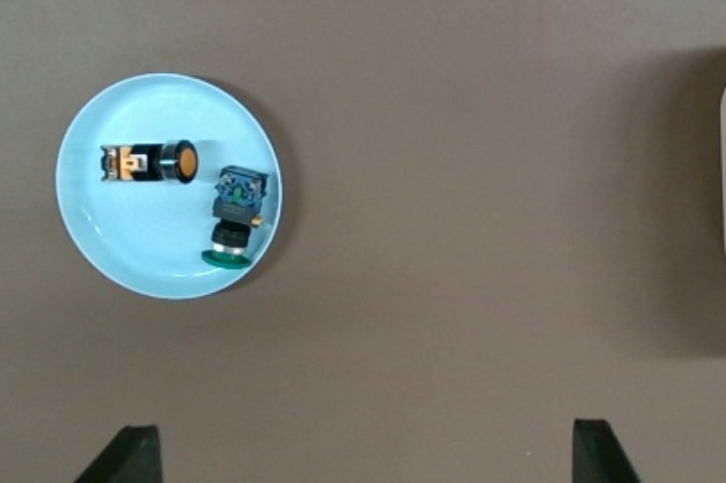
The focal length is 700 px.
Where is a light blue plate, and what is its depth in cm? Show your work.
Position in the image: (144, 232)
Endpoints: (56, 186), (281, 186)
Size in the image = 281 - 56 = 225 px
Physical size ~ 18.4 cm
Depth = focal length * physical size / size in the image = 700 * 18.4 / 225 = 57.2 cm
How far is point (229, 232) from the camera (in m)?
0.554
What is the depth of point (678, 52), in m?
0.546
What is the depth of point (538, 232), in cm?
57.3
